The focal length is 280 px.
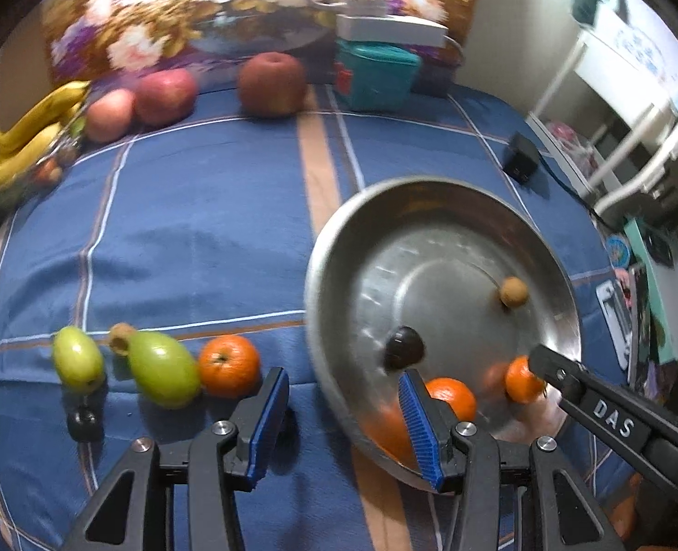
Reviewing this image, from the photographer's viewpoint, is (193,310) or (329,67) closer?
(193,310)

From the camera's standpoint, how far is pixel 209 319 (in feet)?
0.544

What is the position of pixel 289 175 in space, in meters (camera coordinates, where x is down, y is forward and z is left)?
(-0.083, 0.221, 0.040)

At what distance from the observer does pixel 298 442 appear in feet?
0.469

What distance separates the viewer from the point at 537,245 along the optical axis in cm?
20.7

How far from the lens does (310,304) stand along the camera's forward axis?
0.149 meters

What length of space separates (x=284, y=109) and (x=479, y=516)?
0.315m

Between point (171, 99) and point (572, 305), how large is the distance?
0.435 metres

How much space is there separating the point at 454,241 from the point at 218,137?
0.240 m

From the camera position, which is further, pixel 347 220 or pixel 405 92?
pixel 405 92

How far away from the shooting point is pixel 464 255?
0.220 metres

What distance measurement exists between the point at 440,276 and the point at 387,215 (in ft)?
0.201

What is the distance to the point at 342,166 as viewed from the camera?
0.233m

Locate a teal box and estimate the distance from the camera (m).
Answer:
(378,81), 0.253 m

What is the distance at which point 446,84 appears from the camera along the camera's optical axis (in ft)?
1.083

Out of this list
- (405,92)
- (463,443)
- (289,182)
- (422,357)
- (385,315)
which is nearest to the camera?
(463,443)

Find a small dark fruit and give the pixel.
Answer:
(83,422)

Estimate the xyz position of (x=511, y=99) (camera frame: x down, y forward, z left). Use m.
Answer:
(-0.373, 0.420, -0.350)

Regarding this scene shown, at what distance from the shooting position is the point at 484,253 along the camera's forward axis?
224 mm
